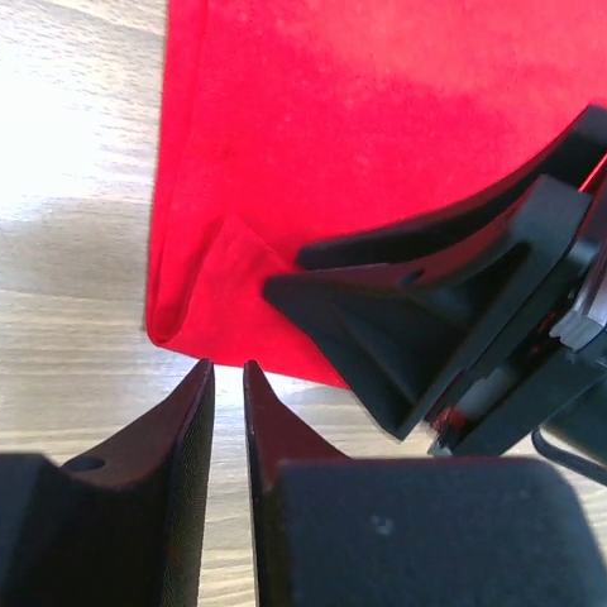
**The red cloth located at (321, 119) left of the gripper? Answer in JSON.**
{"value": false}

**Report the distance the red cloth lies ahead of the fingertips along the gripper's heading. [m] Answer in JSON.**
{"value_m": 0.121}

